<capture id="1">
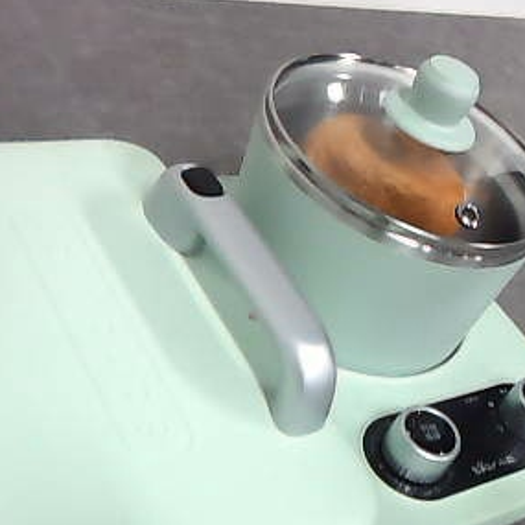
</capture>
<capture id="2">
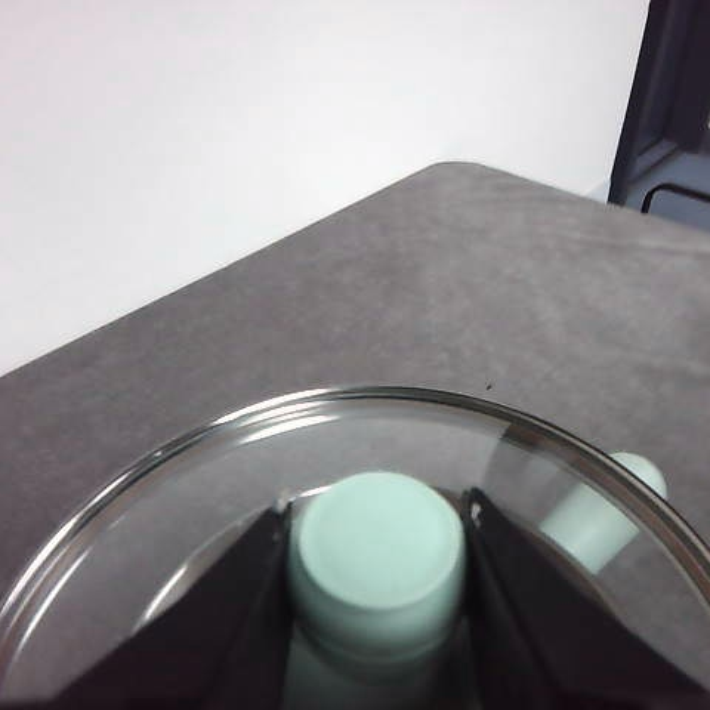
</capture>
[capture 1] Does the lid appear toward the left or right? right
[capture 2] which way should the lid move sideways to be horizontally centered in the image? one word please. right
